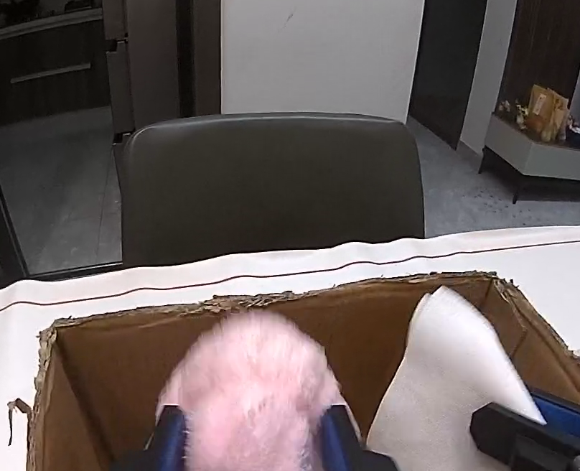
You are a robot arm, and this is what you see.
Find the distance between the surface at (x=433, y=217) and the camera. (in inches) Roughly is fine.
80 inches

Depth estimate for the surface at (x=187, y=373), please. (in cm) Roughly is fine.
10 centimeters

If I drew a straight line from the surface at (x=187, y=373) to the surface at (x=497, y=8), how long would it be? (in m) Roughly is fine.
2.77 meters

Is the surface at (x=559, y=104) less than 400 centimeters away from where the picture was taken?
yes

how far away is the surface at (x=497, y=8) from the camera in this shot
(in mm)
2141 millimeters

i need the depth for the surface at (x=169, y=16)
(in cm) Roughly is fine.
116 centimeters

